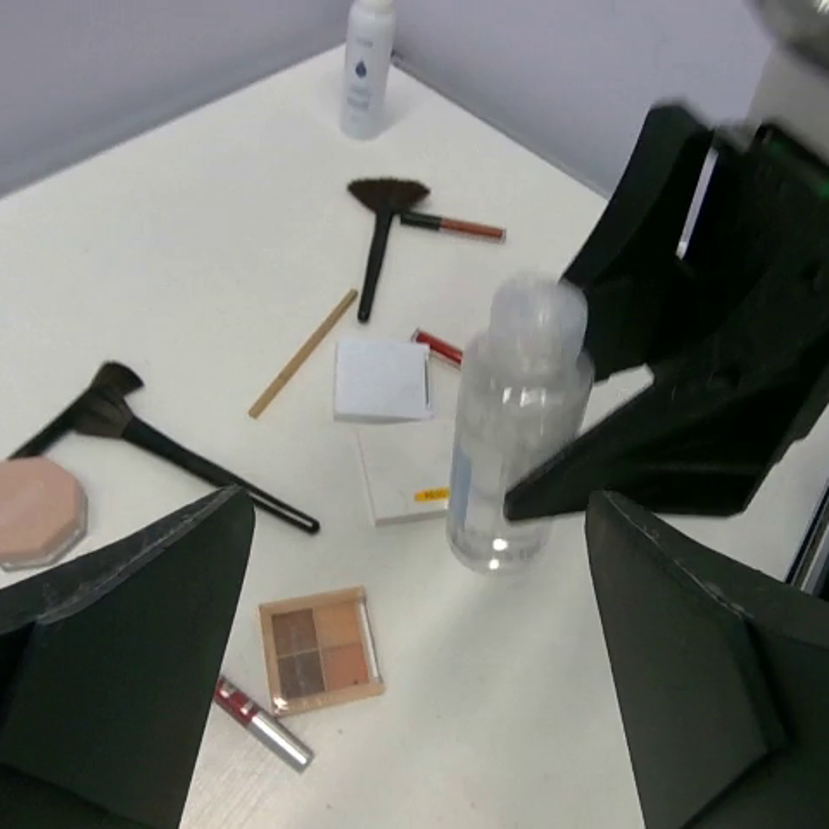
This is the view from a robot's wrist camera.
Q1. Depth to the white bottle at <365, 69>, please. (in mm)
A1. The camera is 642 mm from the white bottle at <365, 69>.

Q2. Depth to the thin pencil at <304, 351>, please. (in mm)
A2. The camera is 540 mm from the thin pencil at <304, 351>.

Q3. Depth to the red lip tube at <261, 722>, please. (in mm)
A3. The camera is 383 mm from the red lip tube at <261, 722>.

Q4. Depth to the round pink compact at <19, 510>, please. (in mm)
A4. The camera is 402 mm from the round pink compact at <19, 510>.

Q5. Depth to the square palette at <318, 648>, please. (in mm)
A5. The camera is 415 mm from the square palette at <318, 648>.

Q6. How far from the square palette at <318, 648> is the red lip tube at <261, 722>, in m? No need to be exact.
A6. 0.05 m

